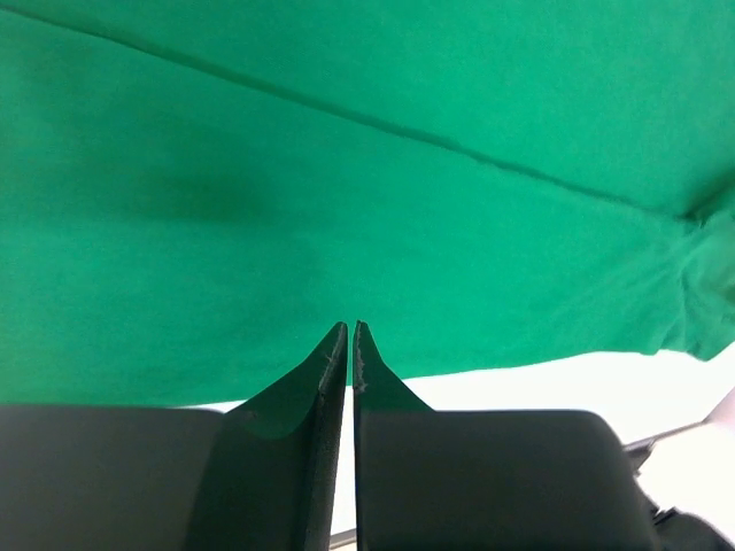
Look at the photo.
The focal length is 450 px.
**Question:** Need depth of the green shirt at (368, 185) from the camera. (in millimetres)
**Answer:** 180 millimetres

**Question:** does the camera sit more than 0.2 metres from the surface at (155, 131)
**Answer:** no

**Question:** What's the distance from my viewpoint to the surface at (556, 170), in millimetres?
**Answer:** 226 millimetres

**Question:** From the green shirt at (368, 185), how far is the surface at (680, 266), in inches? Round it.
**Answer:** 12 inches

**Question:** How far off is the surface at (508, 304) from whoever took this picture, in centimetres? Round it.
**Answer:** 27 centimetres

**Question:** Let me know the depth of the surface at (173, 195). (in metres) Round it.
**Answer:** 0.15 metres

